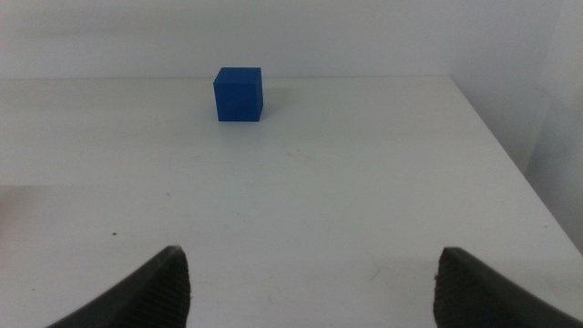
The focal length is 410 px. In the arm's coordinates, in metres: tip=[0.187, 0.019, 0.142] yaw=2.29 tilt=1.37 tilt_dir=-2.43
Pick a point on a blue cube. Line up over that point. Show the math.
Blue cube: pixel (239, 94)
Going straight down, the gripper lands: below the image
Offset right in the image ≈ -0.070 m
Offset up in the image ≈ 0.383 m
Image right, in the arm's axes = (cos(yaw), sin(yaw)) = (cos(2.29), sin(2.29)) = (-0.659, 0.752)
Image up, in the arm's axes = (-sin(yaw), cos(yaw)) = (-0.752, -0.659)
Move = offset right · image right + offset up · image up = -0.070 · (-0.659, 0.752) + 0.383 · (-0.752, -0.659) = (-0.242, -0.305) m
Target = tip + move = (0.187, 0.019) + (-0.242, -0.305) = (-0.055, -0.286) m
Length of the move = √((-0.242)² + (-0.305)²) = 0.389 m
Lined up already (within 0.02 m)? 0.389 ≥ 0.02, so no
